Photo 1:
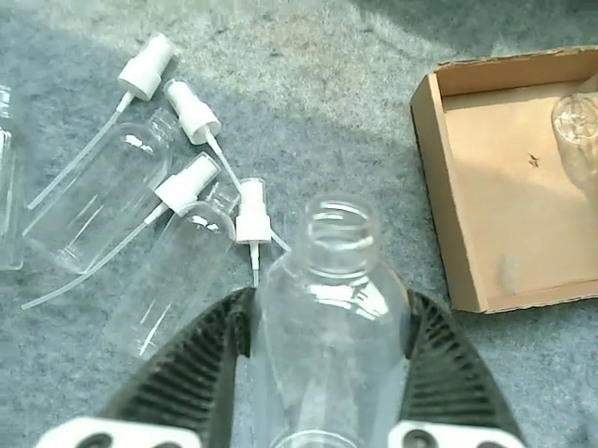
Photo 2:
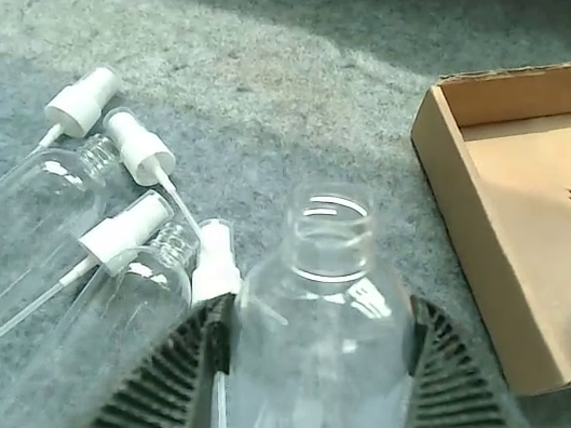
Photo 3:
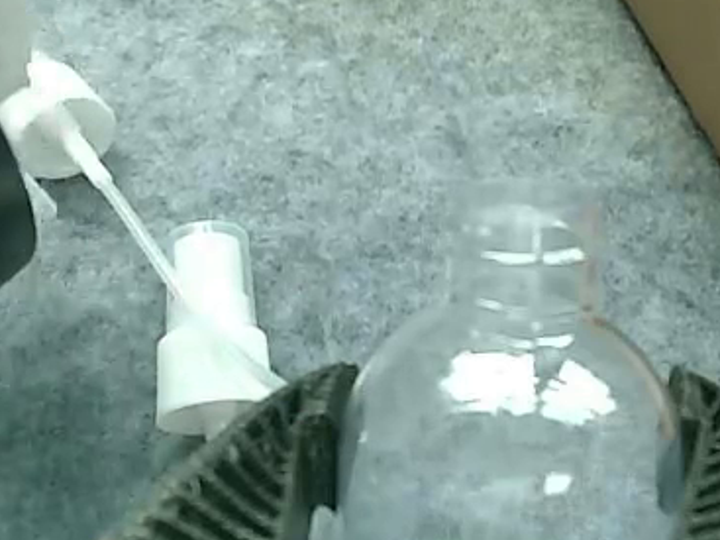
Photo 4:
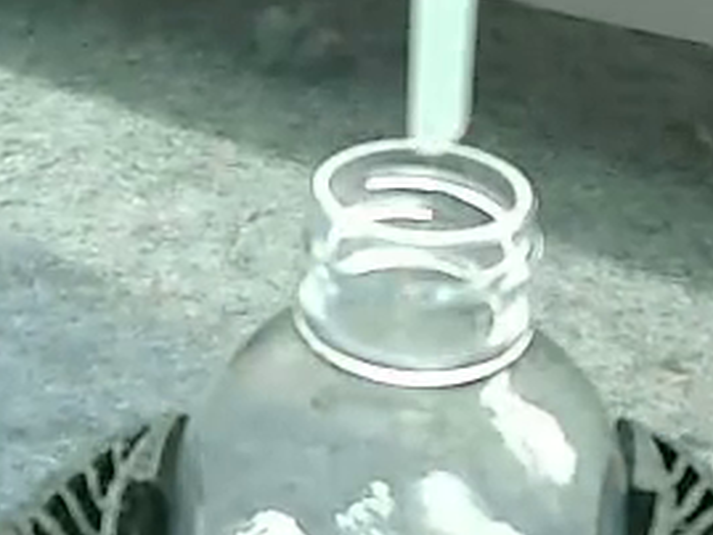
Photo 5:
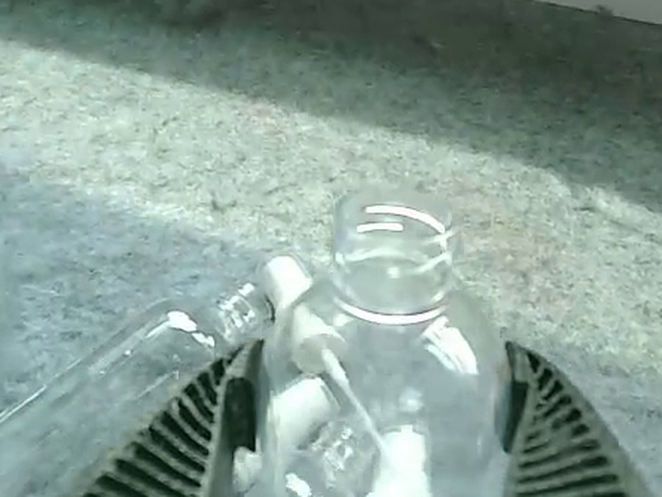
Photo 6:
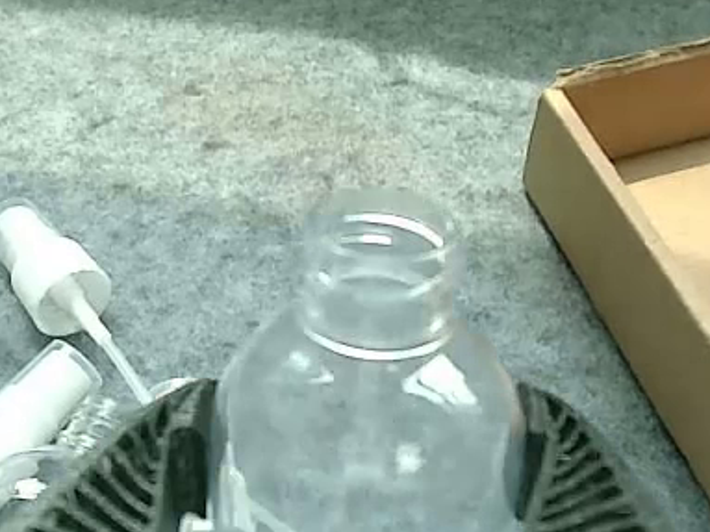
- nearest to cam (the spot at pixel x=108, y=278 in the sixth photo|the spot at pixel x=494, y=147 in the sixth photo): spot at pixel x=108, y=278 in the sixth photo
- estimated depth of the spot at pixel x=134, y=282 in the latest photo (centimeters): 24.7
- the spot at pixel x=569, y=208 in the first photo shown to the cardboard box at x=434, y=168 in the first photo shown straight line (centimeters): 11.0
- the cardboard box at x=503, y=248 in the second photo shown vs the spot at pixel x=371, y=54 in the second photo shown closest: cardboard box at x=503, y=248 in the second photo shown
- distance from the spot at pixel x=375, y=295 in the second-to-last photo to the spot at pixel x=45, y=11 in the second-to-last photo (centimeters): 37.8
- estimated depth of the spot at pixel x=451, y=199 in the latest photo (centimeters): 26.9
